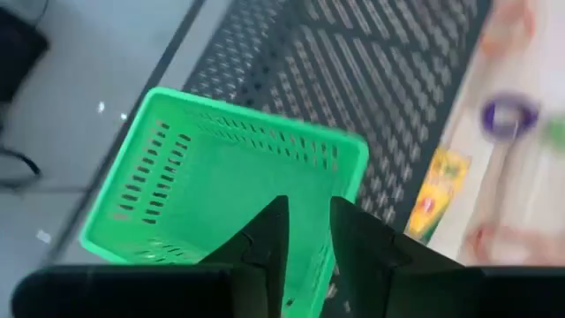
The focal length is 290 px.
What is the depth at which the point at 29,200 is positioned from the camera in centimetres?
152.8

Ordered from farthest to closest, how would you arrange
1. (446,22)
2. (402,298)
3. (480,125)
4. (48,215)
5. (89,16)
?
1. (89,16)
2. (48,215)
3. (480,125)
4. (446,22)
5. (402,298)

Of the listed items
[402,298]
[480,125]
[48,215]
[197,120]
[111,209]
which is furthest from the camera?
[48,215]

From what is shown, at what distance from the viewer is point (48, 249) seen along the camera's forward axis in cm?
142.5

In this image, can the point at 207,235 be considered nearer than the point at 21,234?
Yes

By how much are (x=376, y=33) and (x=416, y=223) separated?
0.20 m

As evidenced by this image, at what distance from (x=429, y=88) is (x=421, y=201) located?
0.417ft

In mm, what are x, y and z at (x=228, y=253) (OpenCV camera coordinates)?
(-13, 21, 64)

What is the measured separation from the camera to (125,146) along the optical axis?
188 millimetres

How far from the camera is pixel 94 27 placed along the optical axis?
176.4 cm

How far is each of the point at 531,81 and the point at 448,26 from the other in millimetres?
156

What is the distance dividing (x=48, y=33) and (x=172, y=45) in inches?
38.08

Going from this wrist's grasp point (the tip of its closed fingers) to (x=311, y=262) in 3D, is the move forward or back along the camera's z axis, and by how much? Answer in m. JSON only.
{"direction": "forward", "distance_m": 0.088}

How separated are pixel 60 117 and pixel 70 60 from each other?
0.38m

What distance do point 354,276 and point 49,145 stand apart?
202.8 cm

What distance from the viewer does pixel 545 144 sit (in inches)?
12.15

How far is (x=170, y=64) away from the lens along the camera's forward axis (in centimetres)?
154.7

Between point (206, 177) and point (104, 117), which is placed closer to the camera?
point (206, 177)

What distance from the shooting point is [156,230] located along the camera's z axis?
222mm

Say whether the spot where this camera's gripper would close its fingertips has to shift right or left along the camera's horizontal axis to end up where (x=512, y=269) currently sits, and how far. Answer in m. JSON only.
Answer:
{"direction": "right", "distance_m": 0.018}

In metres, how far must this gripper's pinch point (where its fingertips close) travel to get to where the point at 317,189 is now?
0.10

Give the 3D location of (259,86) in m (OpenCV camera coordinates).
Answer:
(-0.024, -0.072, 0.271)

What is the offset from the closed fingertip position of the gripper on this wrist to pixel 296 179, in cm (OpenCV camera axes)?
(-0.2, -0.6, 10.4)

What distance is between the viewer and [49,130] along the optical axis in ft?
5.33

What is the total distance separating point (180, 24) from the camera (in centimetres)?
161.0

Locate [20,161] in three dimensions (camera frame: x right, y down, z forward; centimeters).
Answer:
(-143.4, -0.3, 153.6)

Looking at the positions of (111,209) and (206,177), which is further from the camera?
(206,177)
